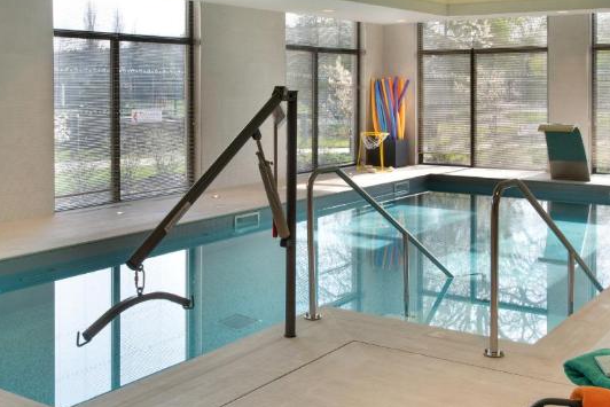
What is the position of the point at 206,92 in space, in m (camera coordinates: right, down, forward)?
(-1.24, -1.41, 11.07)

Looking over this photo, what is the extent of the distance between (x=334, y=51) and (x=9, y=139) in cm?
644

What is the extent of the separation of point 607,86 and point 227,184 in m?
5.94

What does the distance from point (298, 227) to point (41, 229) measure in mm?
2660

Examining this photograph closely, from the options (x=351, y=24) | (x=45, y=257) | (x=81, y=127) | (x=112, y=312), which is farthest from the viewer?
(x=351, y=24)

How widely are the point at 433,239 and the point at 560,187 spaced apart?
3752 mm

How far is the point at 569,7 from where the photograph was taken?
11.9 metres

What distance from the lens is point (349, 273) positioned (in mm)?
7584

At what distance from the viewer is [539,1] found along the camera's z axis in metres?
12.0

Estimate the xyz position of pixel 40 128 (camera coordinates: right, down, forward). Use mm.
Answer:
(-2720, -768, 9014)

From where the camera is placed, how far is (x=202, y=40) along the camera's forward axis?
1095 centimetres

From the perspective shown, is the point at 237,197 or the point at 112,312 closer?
the point at 112,312

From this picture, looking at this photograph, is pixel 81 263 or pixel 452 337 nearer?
pixel 452 337

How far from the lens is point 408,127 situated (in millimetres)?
14870

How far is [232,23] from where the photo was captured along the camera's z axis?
37.3ft

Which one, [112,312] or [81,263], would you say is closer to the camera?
[112,312]

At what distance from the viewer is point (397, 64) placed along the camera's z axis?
14901mm

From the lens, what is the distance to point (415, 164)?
48.7 ft

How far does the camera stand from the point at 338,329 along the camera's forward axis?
15.6 ft

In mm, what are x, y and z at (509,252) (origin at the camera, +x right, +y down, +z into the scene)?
(1974, 472, 8591)

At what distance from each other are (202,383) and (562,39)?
426 inches

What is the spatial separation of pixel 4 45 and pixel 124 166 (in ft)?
7.50

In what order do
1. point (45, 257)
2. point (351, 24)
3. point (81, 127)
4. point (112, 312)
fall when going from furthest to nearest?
1. point (351, 24)
2. point (81, 127)
3. point (45, 257)
4. point (112, 312)
